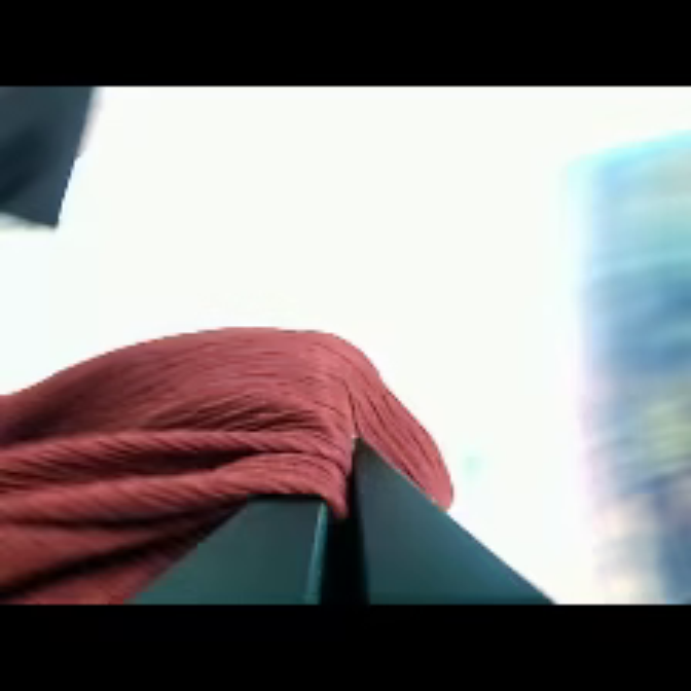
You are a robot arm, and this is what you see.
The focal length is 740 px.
> So how far away from us is the surface at column 325, row 303 in this picture (metres)? Round it.
About 0.40 metres
> What's the z-distance of the surface at column 41, row 359 from the camera (metres)? Round it.
About 0.34 metres
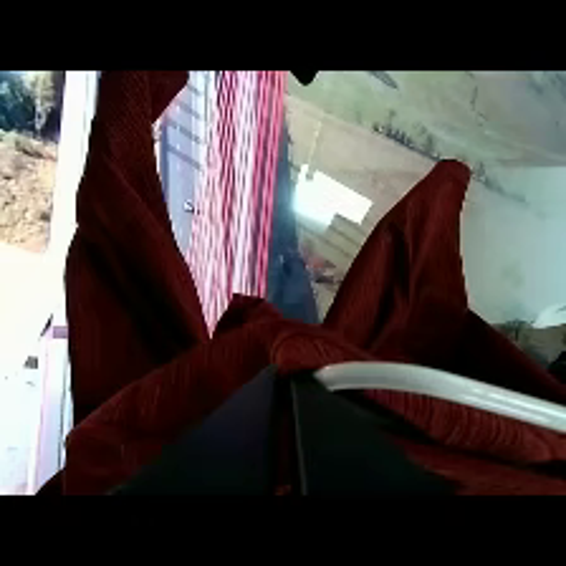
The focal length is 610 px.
> So how far away from us is the surface at column 435, row 122 in this picture (metres)? Round it.
About 0.55 metres
> What's the z-distance of the surface at column 430, row 132 from the camera (metres)? Round it.
About 0.55 metres
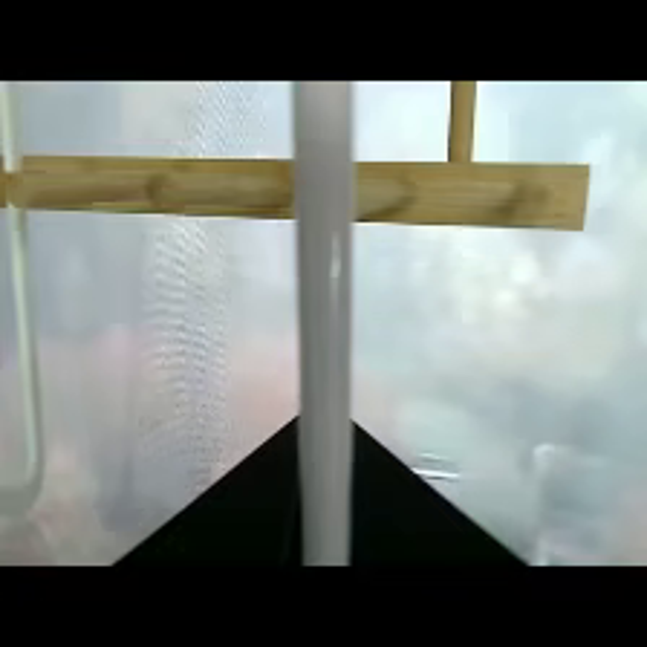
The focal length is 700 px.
> So how far away from us is the surface at column 489, row 486 in this picture (metres)? Round it.
About 0.26 metres
> What's the z-distance of the surface at column 532, row 324 from the camera (metres)? Round it.
About 0.24 metres
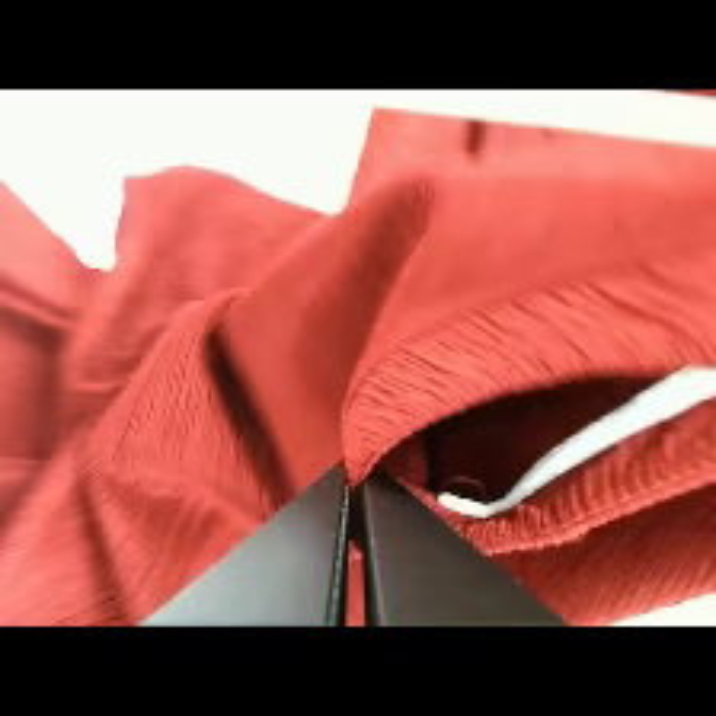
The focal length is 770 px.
> So how far away from us is the surface at column 75, row 158 in this picture (metres)? Round it.
About 0.27 metres
> What's the z-distance of the surface at column 84, row 132 from the camera (metres)? Round it.
About 0.28 metres
